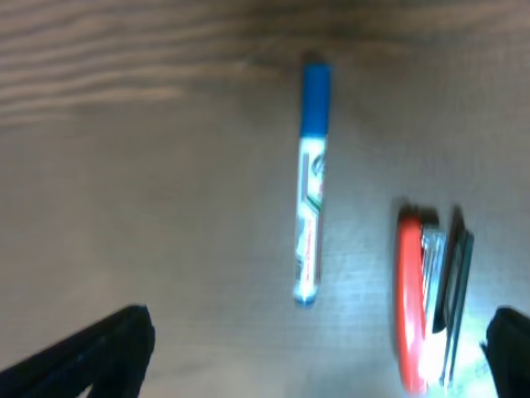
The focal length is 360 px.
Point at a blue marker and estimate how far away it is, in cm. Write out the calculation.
Position in the image: (316, 72)
Edges: (304, 305), (318, 63)
Size in the image = √((318 − 304)² + (305 − 63)²) = 242 px
Physical size ≈ 13.8 cm
Distance from the camera = focal length × physical size / size in the image = 360 × 13.8 / 242 = 20.5 cm
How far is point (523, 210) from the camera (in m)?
0.20
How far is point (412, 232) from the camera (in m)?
0.20
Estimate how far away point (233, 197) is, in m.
0.23
